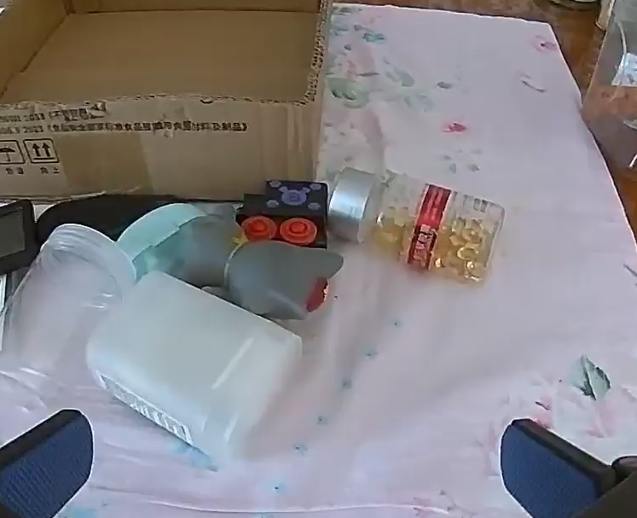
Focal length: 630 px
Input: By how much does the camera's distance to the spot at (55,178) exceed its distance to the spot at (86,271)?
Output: The gap is 6 cm.
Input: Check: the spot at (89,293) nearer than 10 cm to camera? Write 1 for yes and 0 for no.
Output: 0
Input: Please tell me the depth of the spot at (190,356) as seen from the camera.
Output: I'd estimate 28 cm.
